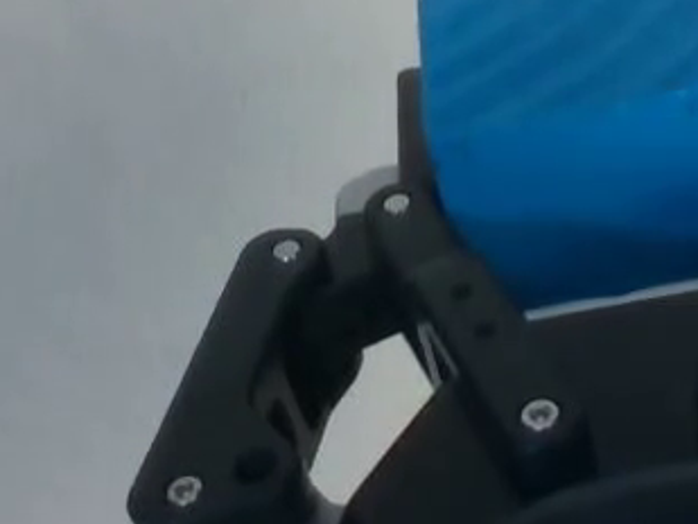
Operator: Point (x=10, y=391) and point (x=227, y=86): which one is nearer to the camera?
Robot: Should be point (x=227, y=86).
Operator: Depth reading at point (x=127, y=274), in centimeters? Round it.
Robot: Roughly 48cm from the viewpoint.
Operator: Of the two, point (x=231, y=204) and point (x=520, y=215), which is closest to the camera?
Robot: Point (x=520, y=215) is closest.
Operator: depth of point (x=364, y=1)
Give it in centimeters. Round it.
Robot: Maybe 42cm.
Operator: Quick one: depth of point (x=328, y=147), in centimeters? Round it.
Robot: It's about 45cm away.
